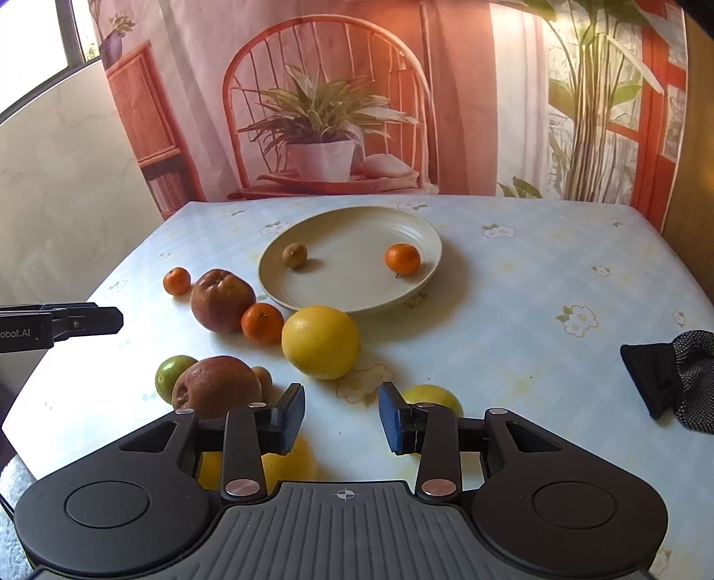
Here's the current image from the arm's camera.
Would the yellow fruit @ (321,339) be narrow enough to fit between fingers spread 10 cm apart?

Yep.

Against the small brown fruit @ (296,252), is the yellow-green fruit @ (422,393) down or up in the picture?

Down.

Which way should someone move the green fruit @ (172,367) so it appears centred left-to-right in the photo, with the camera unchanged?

Right.

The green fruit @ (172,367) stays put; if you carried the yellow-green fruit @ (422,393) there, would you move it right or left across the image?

Left.

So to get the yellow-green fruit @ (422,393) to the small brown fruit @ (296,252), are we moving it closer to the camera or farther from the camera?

Farther.

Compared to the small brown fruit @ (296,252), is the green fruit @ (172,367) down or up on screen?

Down.

